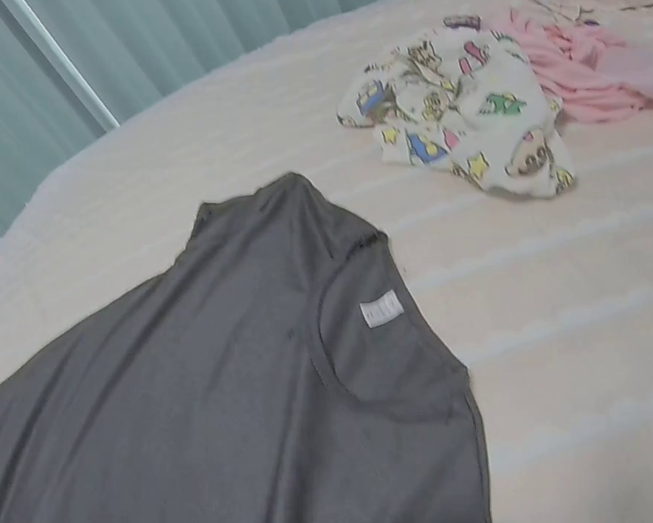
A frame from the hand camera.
> The surface at (613, 184) or the surface at (74, 277): which one is nearer the camera?
The surface at (613, 184)
> The surface at (242, 377) or the surface at (166, 102): which one is nearer the camera?
The surface at (242, 377)
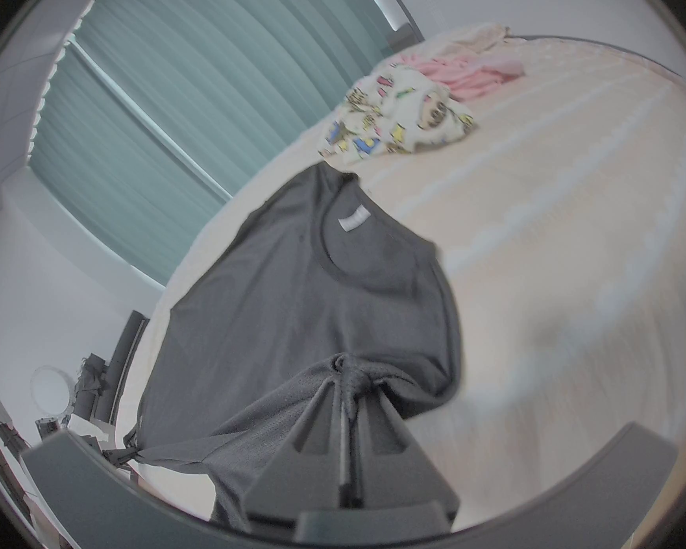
> The surface at (180, 342) or the surface at (509, 239): which one is nearer the camera?
The surface at (509, 239)
> The surface at (224, 145) or the surface at (280, 155): which one is nearer the camera?
The surface at (280, 155)
